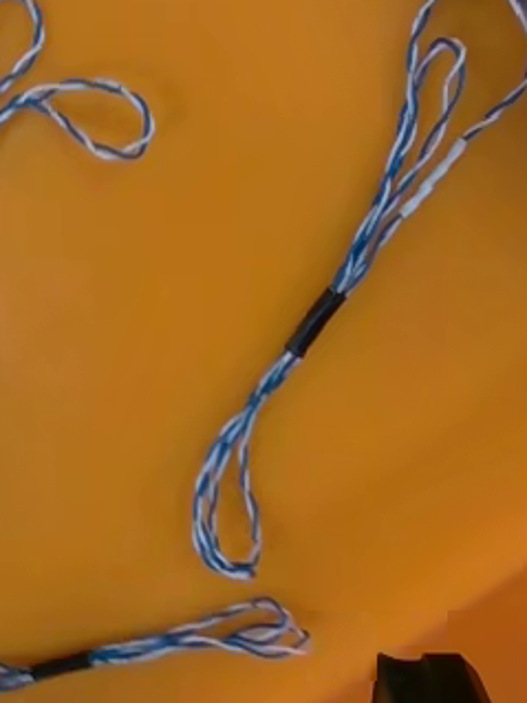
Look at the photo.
the point at [276, 150] distance from lens	20 cm
the point at [29, 635] depth from viewpoint	24 cm
camera range to the point at [274, 230]	21 cm
